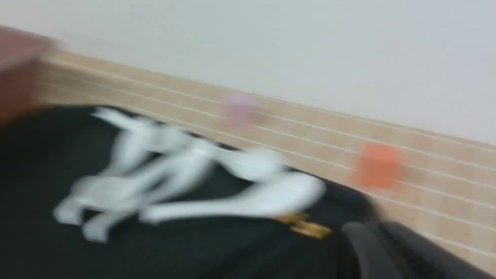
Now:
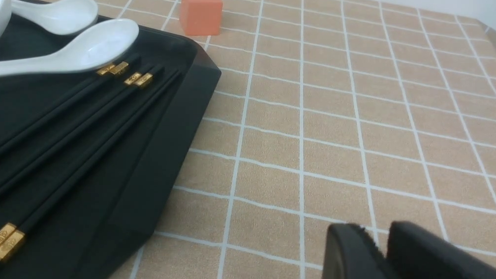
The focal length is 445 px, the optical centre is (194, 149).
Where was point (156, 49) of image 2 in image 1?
[331, 201]
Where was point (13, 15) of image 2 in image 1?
[210, 158]
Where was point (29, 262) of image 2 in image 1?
out of view
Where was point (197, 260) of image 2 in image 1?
out of view
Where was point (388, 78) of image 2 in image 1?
out of view
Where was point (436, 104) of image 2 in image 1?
out of view
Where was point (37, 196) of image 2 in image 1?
out of view
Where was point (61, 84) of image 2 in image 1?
[245, 227]
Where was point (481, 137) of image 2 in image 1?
out of view
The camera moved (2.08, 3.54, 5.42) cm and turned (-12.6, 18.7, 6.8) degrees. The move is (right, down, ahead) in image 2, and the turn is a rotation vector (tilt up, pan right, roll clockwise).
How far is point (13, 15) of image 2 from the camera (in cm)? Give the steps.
Match in image 1: (210, 158)
Lens distortion: small
With the camera's turn undone = (210, 158) rotated by (12.6, -18.7, -6.8) degrees = (54, 63)
Parallax in y = 63 - 15 = 48 px
Pixels from centre = 63 - 149 = -86 px
Depth = (focal length · move down - pixels from centre · move ahead) / parallax = (445 · 3.54 - (-86) · 5.42) / 48 = (1575.3 - (-466.12)) / 48 = 2041.42 / 48 = 42.5 cm
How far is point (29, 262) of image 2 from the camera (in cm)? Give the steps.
Match in image 1: out of view, so can't triangulate
Estimated depth ≈ 25.0 cm
